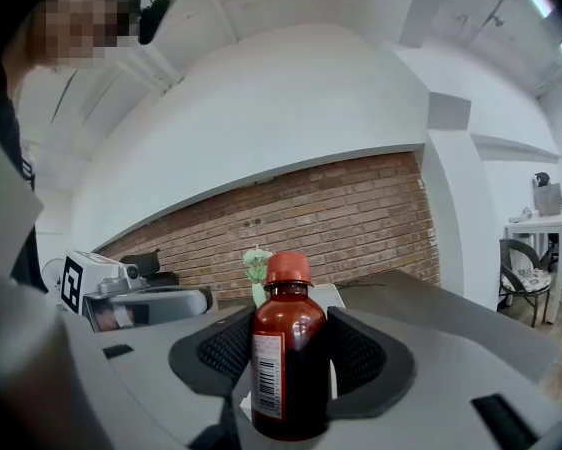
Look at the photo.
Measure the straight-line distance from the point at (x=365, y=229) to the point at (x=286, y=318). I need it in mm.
834
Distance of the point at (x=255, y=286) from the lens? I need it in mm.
691
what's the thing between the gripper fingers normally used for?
holding liquid, maybe medicine
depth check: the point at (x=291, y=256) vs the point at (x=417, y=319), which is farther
point at (x=417, y=319)
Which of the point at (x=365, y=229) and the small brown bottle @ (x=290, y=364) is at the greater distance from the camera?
point at (x=365, y=229)
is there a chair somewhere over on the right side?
yes, there's a dark chair on the right by a white table.
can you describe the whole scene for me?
a gripper with two dark, textured fingers is around a brown bottle with a reddish cap on a grey tabletop. behind it there's a brick wall under a big white wall, with a white box-like device on the left. a person is partly visible at the left edge, and there's a seating area off to the right.
